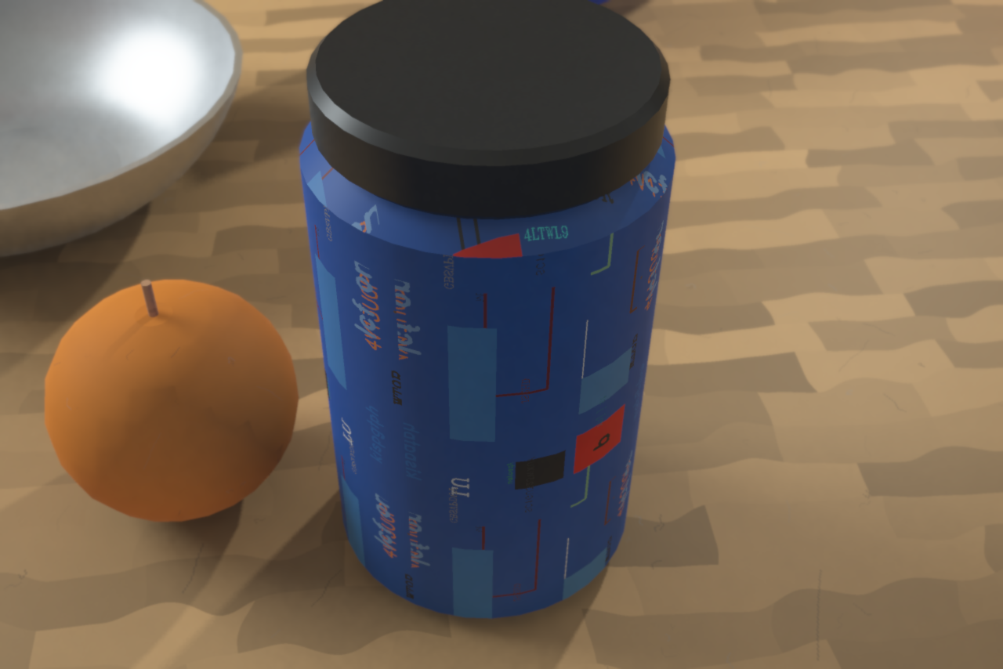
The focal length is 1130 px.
Operator: Is pixel (x=426, y=160) or pixel (x=465, y=401) the nearer one?
1) pixel (x=426, y=160)
2) pixel (x=465, y=401)
Robot: 1
Operator: In three-dimensional space, how far apart are pixel (x=465, y=401) and the jar located at (x=486, y=287)? No need to be exact.
Robot: 0.03 m
Operator: Which is nearer in depth, pixel (x=757, y=54) or the jar located at (x=486, y=287)?
1) the jar located at (x=486, y=287)
2) pixel (x=757, y=54)
Robot: 1
Operator: Which of these two is further from the camera: pixel (x=299, y=271), pixel (x=201, y=345)?
1) pixel (x=201, y=345)
2) pixel (x=299, y=271)
Robot: 2
Operator: Between pixel (x=348, y=58) and pixel (x=143, y=456), what's closest to the camera?
1) pixel (x=143, y=456)
2) pixel (x=348, y=58)
Robot: 2
Operator: Q: distance between pixel (x=143, y=456) and pixel (x=348, y=58)?
1) 0.30 m
2) 0.18 m
3) 0.11 m
Robot: 3
